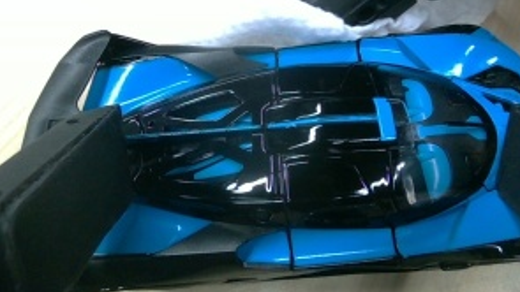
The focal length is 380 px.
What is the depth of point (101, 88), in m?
0.096
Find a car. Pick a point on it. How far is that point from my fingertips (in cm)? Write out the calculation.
Where the fingertips would meet: at (307, 120), depth ≈ 11.4 cm
Car: at (314, 150), depth ≈ 8.6 cm
Ahead = object depth - fingertip depth = 8.6 - 11.4 = -2.8 cm
Right of the fingertips ≈ -0.1 cm
Down from the fingertips ≈ 0.5 cm
Straight-line distance = √(ahead² + right² + down²) = √((-2.8)² + (-0.1)² + 0.5²) = 2.8 cm
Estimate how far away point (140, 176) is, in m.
0.087
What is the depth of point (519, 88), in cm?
9.2
